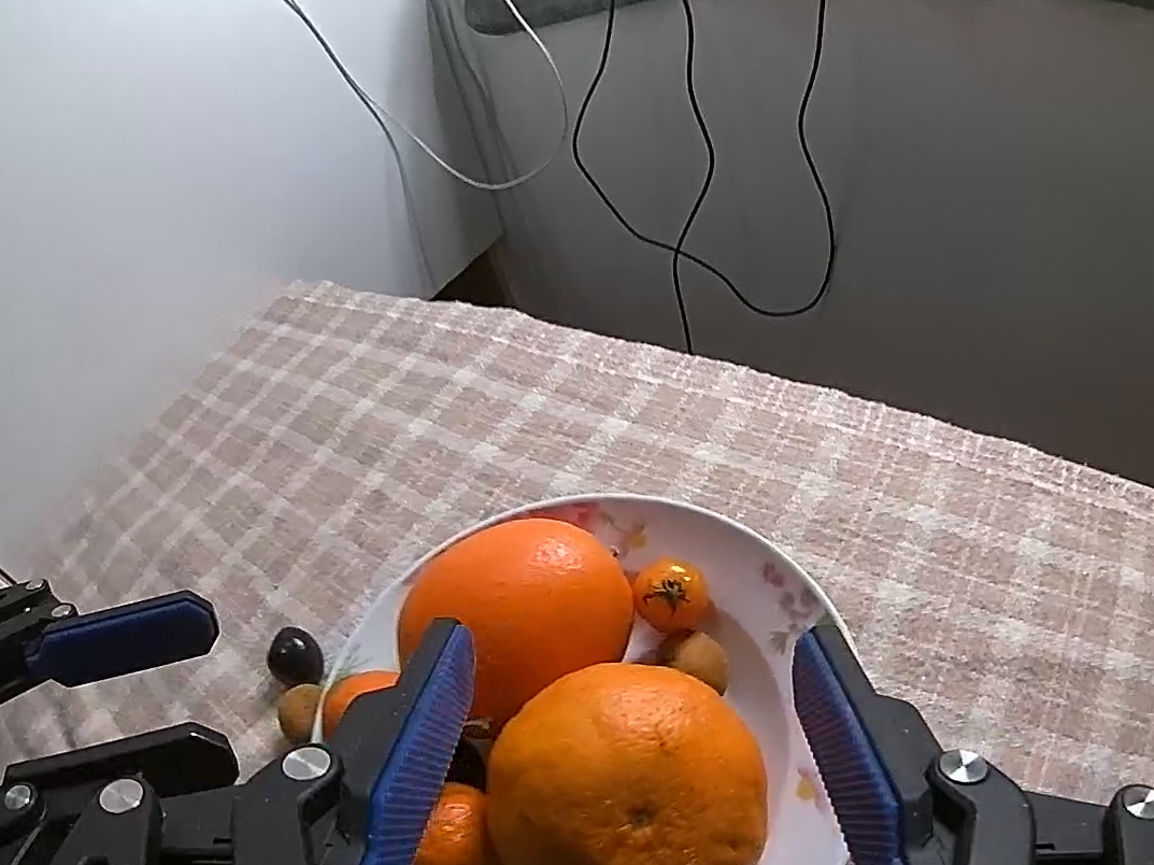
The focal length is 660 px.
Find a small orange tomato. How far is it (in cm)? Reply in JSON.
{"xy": [670, 595], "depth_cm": 19.4}
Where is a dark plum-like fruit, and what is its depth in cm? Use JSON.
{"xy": [297, 651], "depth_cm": 23.7}
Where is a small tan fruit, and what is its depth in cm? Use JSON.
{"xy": [299, 710], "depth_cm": 21.3}
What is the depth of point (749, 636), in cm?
20.7
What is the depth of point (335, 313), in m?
0.433
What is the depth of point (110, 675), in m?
0.131
